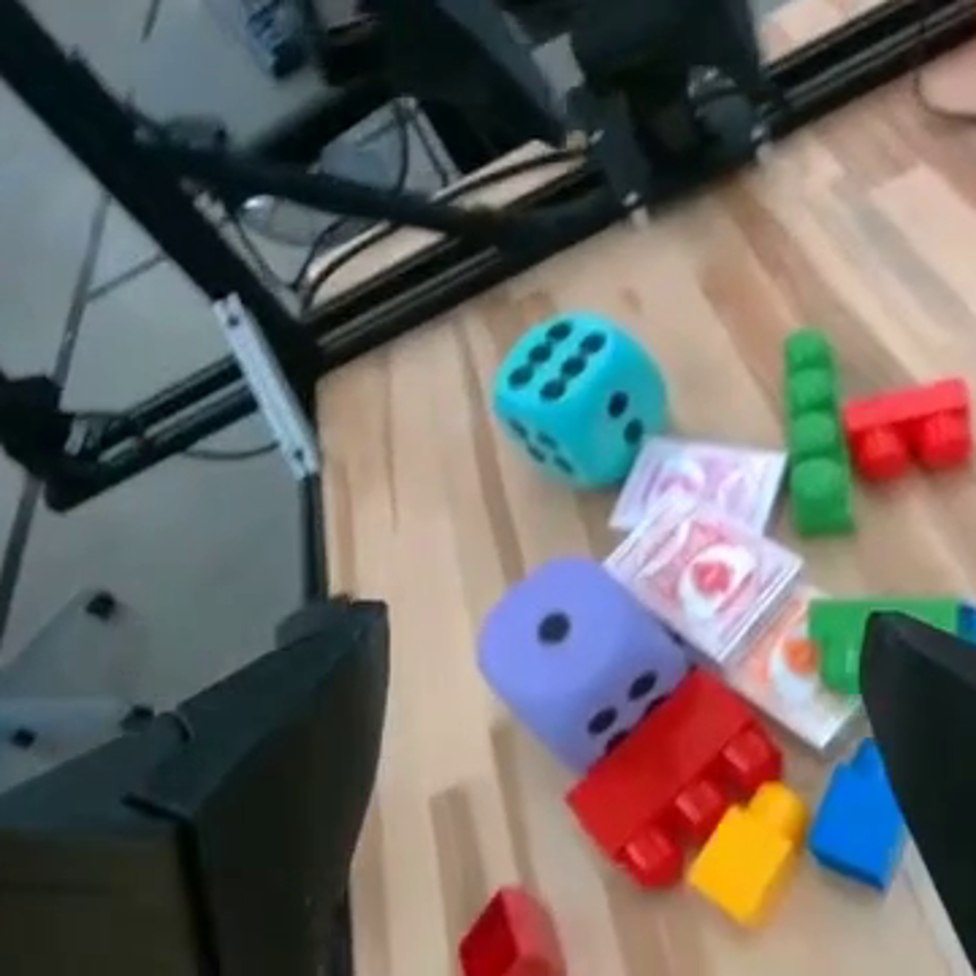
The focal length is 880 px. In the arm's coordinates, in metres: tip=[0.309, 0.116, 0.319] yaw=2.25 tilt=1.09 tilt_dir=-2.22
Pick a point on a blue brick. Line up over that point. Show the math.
Blue brick: pixel (860, 828)
Going straight down, the gripper lands: below the picture
Error right in the picture ≈ -0.006 m
Error up in the picture ≈ 0.067 m
Picture right, in the arm's axes = (cos(yaw), sin(yaw)) = (cos(2.25), sin(2.25)) = (-0.628, 0.778)
Picture up, in the arm's axes = (-sin(yaw), cos(yaw)) = (-0.778, -0.628)
Move = error right × picture right + error up × picture up = -0.006 × (-0.628, 0.778) + 0.067 × (-0.778, -0.628) = (-0.048, -0.047) m
Target = tip + move = (0.309, 0.116) + (-0.048, -0.047) = (0.261, 0.069) m
Length of the move = √((-0.048)² + (-0.047)²) = 0.067 m
Already lined up (within 0.02 m)? 0.067 ≥ 0.02, so no
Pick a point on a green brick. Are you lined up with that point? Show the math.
Green brick: pixel (820, 483)
Going straight down, the gripper lands: below the picture
Error right in the picture ≈ 0.011 m
Error up in the picture ≈ 0.241 m
Picture right, in the arm's axes = (cos(yaw), sin(yaw)) = (cos(2.25), sin(2.25)) = (-0.628, 0.778)
Picture up, in the arm's axes = (-sin(yaw), cos(yaw)) = (-0.778, -0.628)
Move = error right × picture right + error up × picture up = 0.011 × (-0.628, 0.778) + 0.241 × (-0.778, -0.628) = (-0.194, -0.143) m
Target = tip + move = (0.309, 0.116) + (-0.194, -0.143) = (0.115, -0.027) m
Length of the move = √((-0.194)² + (-0.143)²) = 0.241 m
Lined up (within 0.02 m)? 0.241 ≥ 0.02, so no
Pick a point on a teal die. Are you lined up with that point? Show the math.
Teal die: pixel (578, 402)
Going straight down, the gripper lands: below the picture
Error right in the picture ≈ -0.106 m
Error up in the picture ≈ 0.307 m
Picture right, in the arm's axes = (cos(yaw), sin(yaw)) = (cos(2.25), sin(2.25)) = (-0.628, 0.778)
Picture up, in the arm's axes = (-sin(yaw), cos(yaw)) = (-0.778, -0.628)
Move = error right × picture right + error up × picture up = -0.106 × (-0.628, 0.778) + 0.307 × (-0.778, -0.628) = (-0.172, -0.275) m
Target = tip + move = (0.309, 0.116) + (-0.172, -0.275) = (0.137, -0.159) m
Length of the move = √((-0.172)² + (-0.275)²) = 0.324 m
Lined up (within 0.02 m)? 0.324 ≥ 0.02, so no
